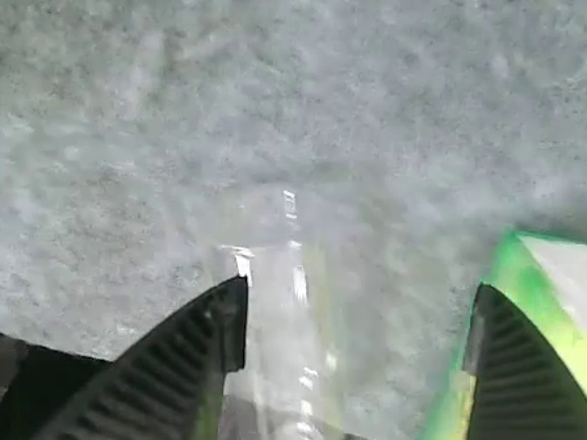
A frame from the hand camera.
The z-distance from the camera to the spot at (259, 373) is 238 millimeters.
Seen from the camera, the spot at (458, 29) lies at a depth of 181 millimeters.
The distance between the lens and the spot at (510, 390) is 98 millimeters.
From where the picture was taken, the spot at (302, 369) is about 237 millimeters away.
The camera sees the spot at (431, 415) at a depth of 248 millimeters.
